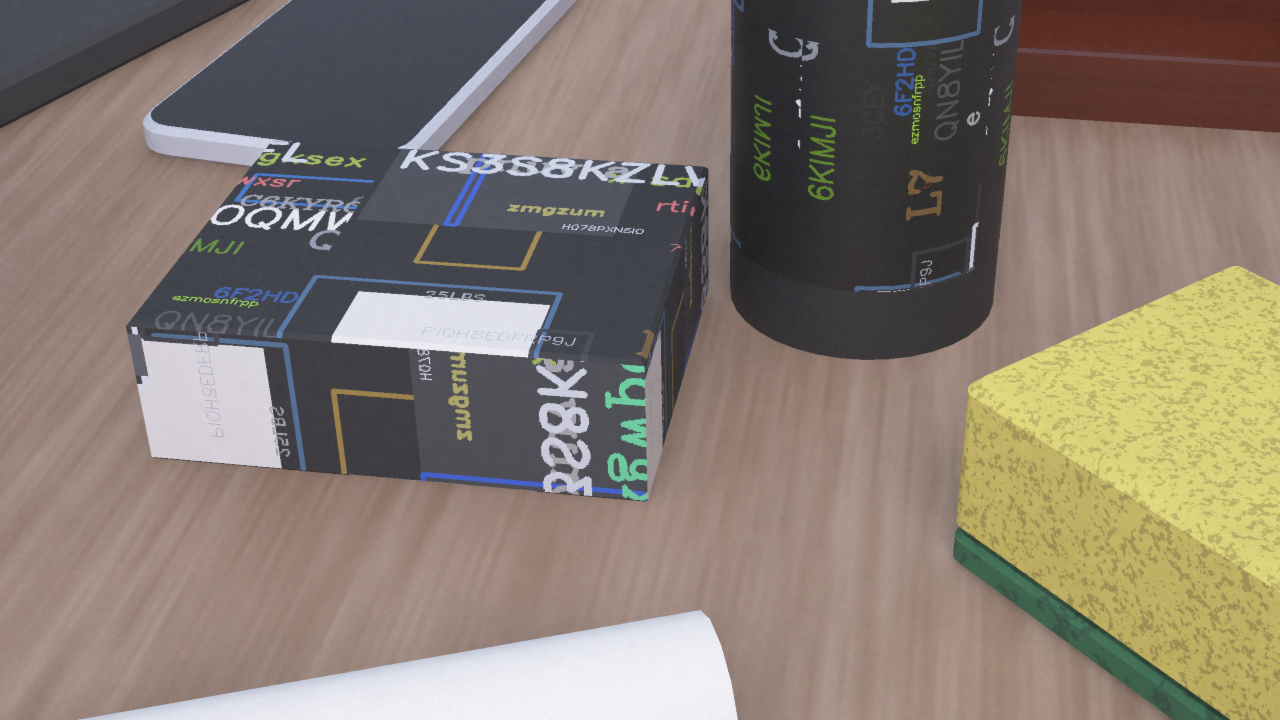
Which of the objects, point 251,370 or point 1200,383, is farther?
point 251,370

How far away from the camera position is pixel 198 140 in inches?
16.72

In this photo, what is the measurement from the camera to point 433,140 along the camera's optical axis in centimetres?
42.5

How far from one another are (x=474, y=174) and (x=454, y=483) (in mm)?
69

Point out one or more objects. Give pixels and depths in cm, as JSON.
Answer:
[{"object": "box", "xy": [432, 319], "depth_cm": 31.1}]

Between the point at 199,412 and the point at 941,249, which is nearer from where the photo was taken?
the point at 199,412

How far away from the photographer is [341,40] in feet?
1.54

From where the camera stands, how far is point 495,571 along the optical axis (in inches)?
11.79

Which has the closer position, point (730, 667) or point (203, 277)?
point (730, 667)

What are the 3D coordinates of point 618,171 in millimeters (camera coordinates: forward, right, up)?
(357, -4, 36)

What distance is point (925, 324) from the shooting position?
0.35 meters

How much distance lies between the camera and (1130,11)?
48.6 centimetres

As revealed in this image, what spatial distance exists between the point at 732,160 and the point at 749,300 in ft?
0.09

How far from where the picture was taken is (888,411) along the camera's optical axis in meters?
0.34

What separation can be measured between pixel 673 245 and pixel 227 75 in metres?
0.17

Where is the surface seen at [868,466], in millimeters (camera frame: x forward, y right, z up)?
(322, 40, -19)

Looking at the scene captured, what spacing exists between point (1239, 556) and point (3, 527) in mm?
199

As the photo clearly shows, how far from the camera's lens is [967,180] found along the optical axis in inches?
13.24
